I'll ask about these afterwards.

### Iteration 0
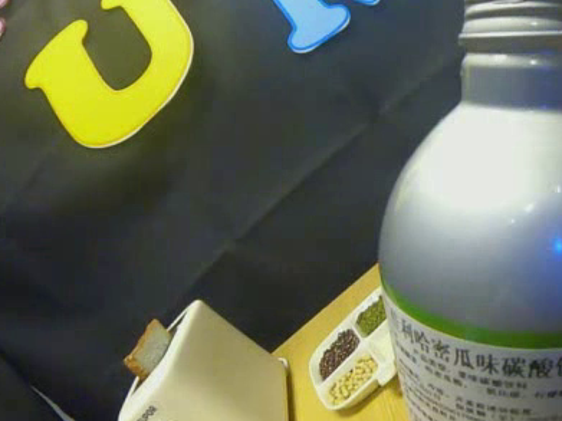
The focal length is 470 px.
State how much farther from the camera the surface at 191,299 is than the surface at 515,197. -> 67.7cm
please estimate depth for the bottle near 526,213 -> 6.4cm

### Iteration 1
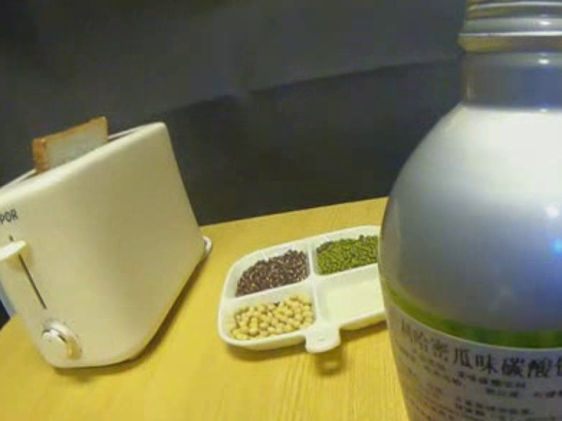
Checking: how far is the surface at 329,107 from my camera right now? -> 58.9cm
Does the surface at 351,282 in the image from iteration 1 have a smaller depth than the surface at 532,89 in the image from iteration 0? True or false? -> false
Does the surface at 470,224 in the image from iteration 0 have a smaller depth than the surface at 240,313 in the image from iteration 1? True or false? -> true
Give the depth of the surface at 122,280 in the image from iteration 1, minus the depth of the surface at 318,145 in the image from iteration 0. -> -39.7cm
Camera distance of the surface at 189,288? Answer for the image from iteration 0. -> 74.2cm
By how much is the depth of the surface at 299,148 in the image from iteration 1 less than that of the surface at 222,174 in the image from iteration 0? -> 11.7cm
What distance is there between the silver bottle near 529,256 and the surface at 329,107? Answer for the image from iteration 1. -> 55.0cm
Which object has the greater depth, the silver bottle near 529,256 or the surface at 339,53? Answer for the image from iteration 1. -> the surface at 339,53
